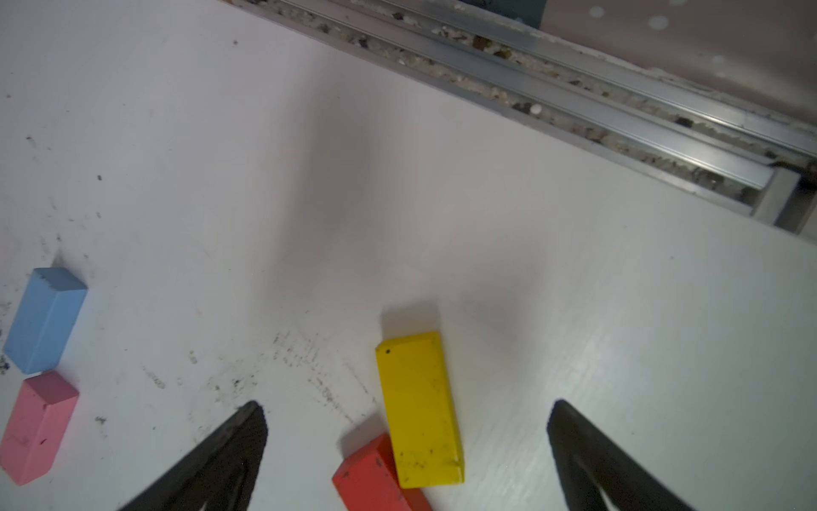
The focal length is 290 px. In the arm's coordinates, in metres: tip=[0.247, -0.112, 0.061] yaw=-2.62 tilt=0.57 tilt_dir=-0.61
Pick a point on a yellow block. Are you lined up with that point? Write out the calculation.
Yellow block: pixel (417, 407)
Spot straight below the gripper: (429, 375)
Error right in the picture ≈ -0.006 m
Error up in the picture ≈ -0.014 m
Picture right, in the arm's axes = (cos(yaw), sin(yaw)) = (cos(-2.62), sin(-2.62)) = (-0.867, -0.498)
Picture up, in the arm's axes = (-sin(yaw), cos(yaw)) = (0.498, -0.867)
Move = error right · picture right + error up · picture up = -0.006 · (-0.867, -0.498) + (-0.014) · (0.498, -0.867) = (-0.002, 0.015) m
Target = tip + move = (0.247, -0.112) + (-0.002, 0.015) = (0.245, -0.097) m
Length of the move = √((-0.002)² + 0.015²) = 0.015 m
Lined up (within 0.02 m)? 0.015 < 0.02, so yes
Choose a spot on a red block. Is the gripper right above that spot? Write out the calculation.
Red block: pixel (371, 480)
Spot straight below the gripper: (429, 375)
Error right in the picture ≈ -0.027 m
Error up in the picture ≈ -0.048 m
Picture right, in the arm's axes = (cos(yaw), sin(yaw)) = (cos(-2.62), sin(-2.62)) = (-0.867, -0.498)
Picture up, in the arm's axes = (-sin(yaw), cos(yaw)) = (0.498, -0.867)
Move = error right · picture right + error up · picture up = -0.027 · (-0.867, -0.498) + (-0.048) · (0.498, -0.867) = (0.000, 0.055) m
Target = tip + move = (0.247, -0.112) + (0.000, 0.055) = (0.247, -0.057) m
Length of the move = √(0.000² + 0.055²) = 0.055 m
Lined up (within 0.02 m)? 0.055 ≥ 0.02, so no
